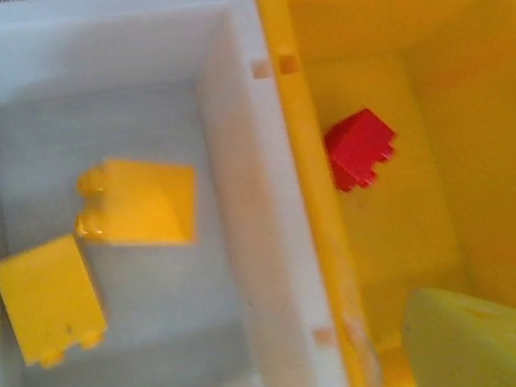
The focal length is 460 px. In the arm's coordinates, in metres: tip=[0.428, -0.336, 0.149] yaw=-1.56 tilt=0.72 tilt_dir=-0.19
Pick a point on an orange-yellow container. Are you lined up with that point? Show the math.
Orange-yellow container: pixel (440, 47)
Where the gripper would land if it went straight down: (152, 285)
Gap right in the picture ~ 0.138 m
Gap up in the picture ~ 0.113 m
Picture right, in the arm's axes = (cos(yaw), sin(yaw)) = (cos(-1.56), sin(-1.56)) = (0.011, -1.000)
Picture up, in the arm's axes = (-sin(yaw), cos(yaw)) = (1.000, 0.011)
Move = gap right * picture right + gap up * picture up = 0.138 * (0.011, -1.000) + 0.113 * (1.000, 0.011) = (0.115, -0.137) m
New position = tip + move = (0.428, -0.336) + (0.115, -0.137) = (0.543, -0.473) m
Distance to move = sqrt(0.115**2 + (-0.137)**2) = 0.179 m
Lined up (within 0.02 m)? 0.179 >= 0.02, so no
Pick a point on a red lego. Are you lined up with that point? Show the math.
Red lego: pixel (357, 143)
Where the gripper would land if it went straight down: (152, 285)
Gap right in the picture ~ 0.088 m
Gap up in the picture ~ 0.061 m
Picture right, in the arm's axes = (cos(yaw), sin(yaw)) = (cos(-1.56), sin(-1.56)) = (0.011, -1.000)
Picture up, in the arm's axes = (-sin(yaw), cos(yaw)) = (1.000, 0.011)
Move = gap right * picture right + gap up * picture up = 0.088 * (0.011, -1.000) + 0.061 * (1.000, 0.011) = (0.062, -0.087) m
New position = tip + move = (0.428, -0.336) + (0.062, -0.087) = (0.490, -0.423) m
Distance to move = sqrt(0.062**2 + (-0.087)**2) = 0.107 m
Lined up (within 0.02 m)? 0.107 >= 0.02, so no
